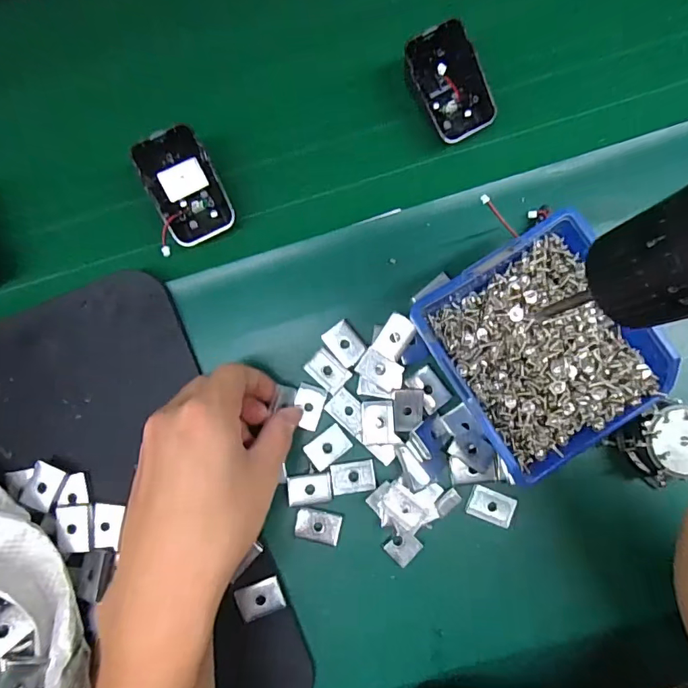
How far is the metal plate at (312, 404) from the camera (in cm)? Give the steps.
Opposite edges: (314, 386), (301, 428)
True size ≈ 2.9 cm
Size in pixels = √((314 - 301)² + (428 - 386)²) = 44 px
Focal length ≈ 460 px
Depth = focal length × true size / size in pixels = 460 × 2.9 / 44 = 30.3 cm
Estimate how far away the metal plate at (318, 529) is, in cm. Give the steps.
Opposite edges: (295, 520), (340, 531)
True size ≈ 3.0 cm
Size in pixels = √((340 - 295)² + (531 - 520)²) = 46 px
Depth = focal length × true size / size in pixels = 460 × 3.0 / 46 = 30.0 cm
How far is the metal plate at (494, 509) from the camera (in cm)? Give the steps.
Opposite edges: (468, 498), (513, 516)
True size ≈ 3.1 cm
Size in pixels = √((513 - 468)² + (516 - 498)²) = 48 px
Depth = focal length × true size / size in pixels = 460 × 3.1 / 48 = 29.7 cm
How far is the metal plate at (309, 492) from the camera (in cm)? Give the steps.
Opposite edges: (287, 493), (331, 487)
True size ≈ 2.9 cm
Size in pixels = √((331 - 287)² + (493 - 487)²) = 44 px
Depth = focal length × true size / size in pixels = 460 × 2.9 / 44 = 30.3 cm
